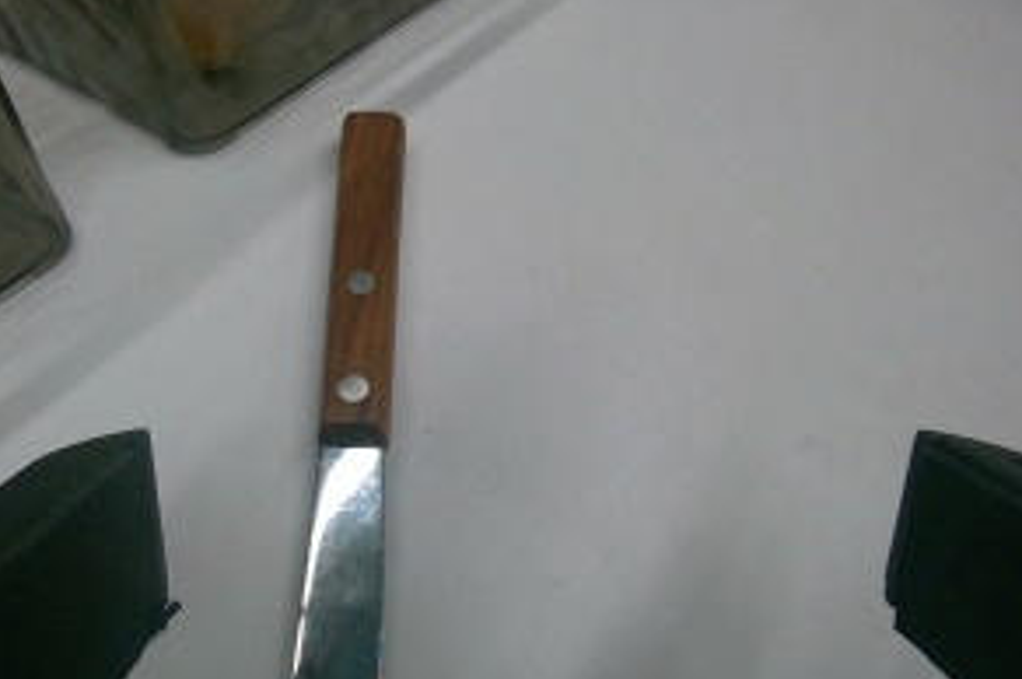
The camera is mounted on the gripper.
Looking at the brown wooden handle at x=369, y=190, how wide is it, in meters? 0.013 meters, roughly.
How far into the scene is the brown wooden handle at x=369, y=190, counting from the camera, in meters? Maybe 0.177 meters.
